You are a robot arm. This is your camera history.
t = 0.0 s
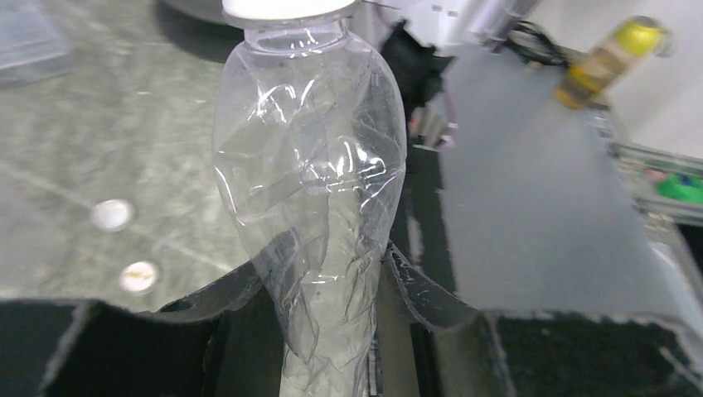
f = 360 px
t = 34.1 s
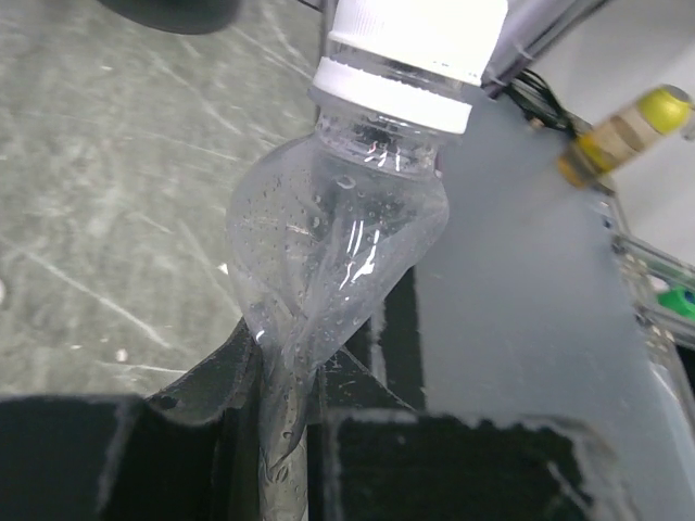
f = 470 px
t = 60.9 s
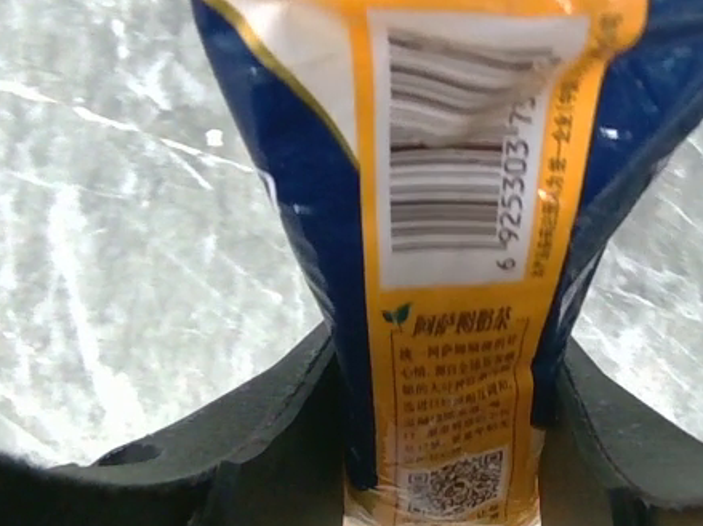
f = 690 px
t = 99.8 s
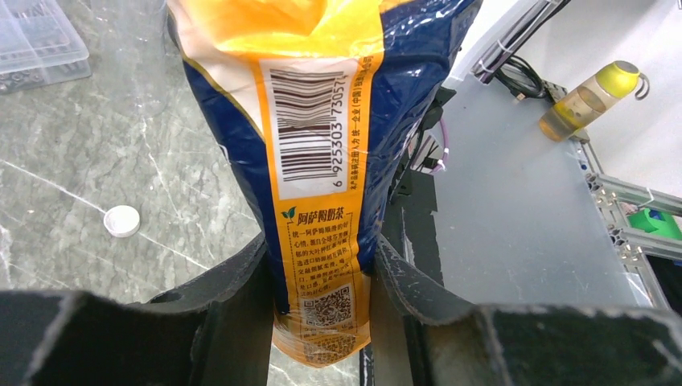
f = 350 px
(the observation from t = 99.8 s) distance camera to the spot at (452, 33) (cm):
7.3
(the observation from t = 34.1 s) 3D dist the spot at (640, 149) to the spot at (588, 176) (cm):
7.9
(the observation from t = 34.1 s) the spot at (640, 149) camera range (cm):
71.2
